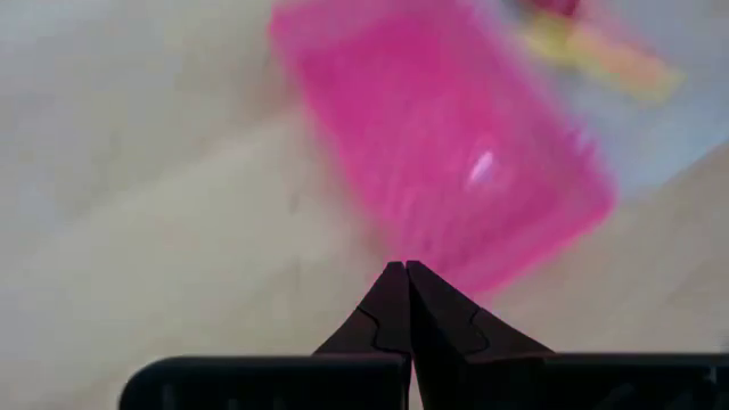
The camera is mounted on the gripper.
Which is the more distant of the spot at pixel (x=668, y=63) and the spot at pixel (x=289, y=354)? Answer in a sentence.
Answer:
It would be the spot at pixel (x=668, y=63).
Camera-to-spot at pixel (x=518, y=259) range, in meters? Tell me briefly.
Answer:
Estimated at 0.246 m.
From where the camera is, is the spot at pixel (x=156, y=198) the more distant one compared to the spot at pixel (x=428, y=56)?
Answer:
No.
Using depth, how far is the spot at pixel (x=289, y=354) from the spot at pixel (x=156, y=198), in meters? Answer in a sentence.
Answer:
I'd say 0.132 m.
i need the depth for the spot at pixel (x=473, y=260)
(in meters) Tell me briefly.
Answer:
0.241 m from the camera.
